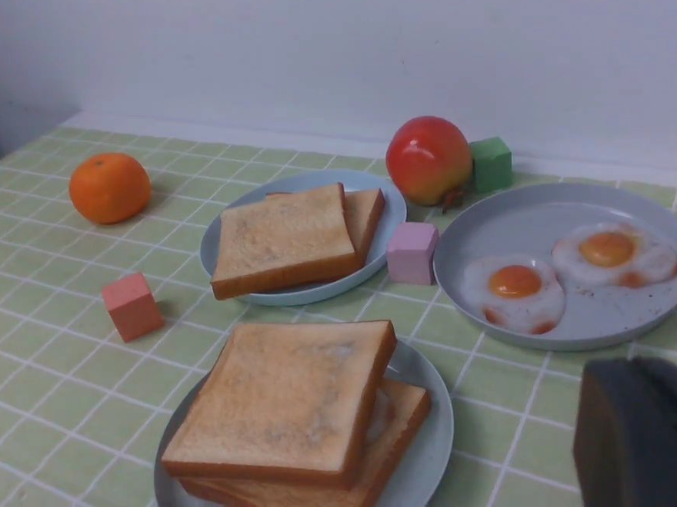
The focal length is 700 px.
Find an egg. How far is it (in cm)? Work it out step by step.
Location: (511, 290)
Endpoints: (463, 277), (565, 305)
Size in the image = √((565 - 463)² + (305 - 277)²) = 106 px
True size ≈ 7.8 cm
Distance from the camera = focal length × true size / size in the image = 700 × 7.8 / 106 = 51.5 cm
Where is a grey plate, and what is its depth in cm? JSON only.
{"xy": [515, 223], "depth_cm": 58.4}
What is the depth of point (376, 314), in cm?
53.3
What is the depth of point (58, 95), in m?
0.991
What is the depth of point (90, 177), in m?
0.689
